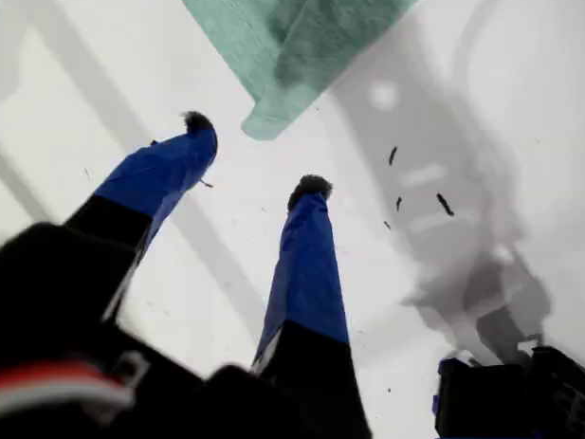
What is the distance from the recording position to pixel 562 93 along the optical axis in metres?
0.216

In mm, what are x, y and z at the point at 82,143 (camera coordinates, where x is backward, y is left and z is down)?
(-339, 152, -55)

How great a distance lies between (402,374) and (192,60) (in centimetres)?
26.7

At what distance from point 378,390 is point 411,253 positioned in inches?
5.48

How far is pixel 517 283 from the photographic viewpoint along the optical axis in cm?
27.9

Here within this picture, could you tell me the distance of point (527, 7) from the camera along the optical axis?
206mm

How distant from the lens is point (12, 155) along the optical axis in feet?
1.217

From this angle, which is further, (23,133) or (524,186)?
(23,133)

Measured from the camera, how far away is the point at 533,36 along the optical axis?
21.0 cm

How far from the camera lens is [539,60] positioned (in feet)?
0.701

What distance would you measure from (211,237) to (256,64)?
0.137 m

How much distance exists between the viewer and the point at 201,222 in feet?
1.120

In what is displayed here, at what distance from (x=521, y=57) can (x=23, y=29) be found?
0.298m

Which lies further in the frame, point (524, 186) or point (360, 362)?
point (360, 362)

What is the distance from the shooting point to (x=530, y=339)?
295 millimetres

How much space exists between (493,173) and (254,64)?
0.470 feet

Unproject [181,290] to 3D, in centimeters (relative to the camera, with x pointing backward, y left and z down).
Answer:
(-39.2, 9.4, 6.0)

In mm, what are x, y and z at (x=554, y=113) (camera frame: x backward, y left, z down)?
(-222, -123, -50)

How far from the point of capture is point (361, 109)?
0.839 feet

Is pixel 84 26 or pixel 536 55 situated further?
pixel 84 26

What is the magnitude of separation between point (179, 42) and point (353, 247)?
6.51 inches
